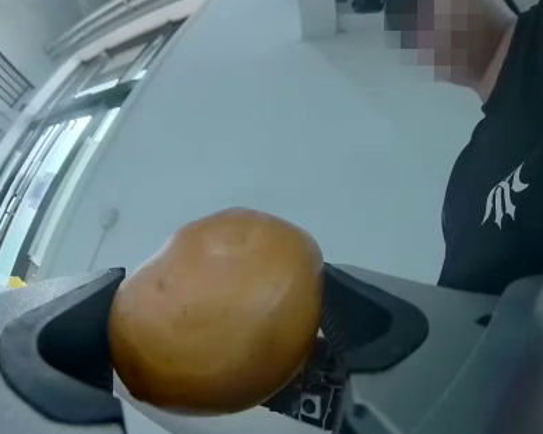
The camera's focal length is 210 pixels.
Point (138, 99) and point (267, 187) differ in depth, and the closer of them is point (267, 187).
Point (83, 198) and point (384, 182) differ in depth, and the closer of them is point (384, 182).
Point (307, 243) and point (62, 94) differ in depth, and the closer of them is point (307, 243).
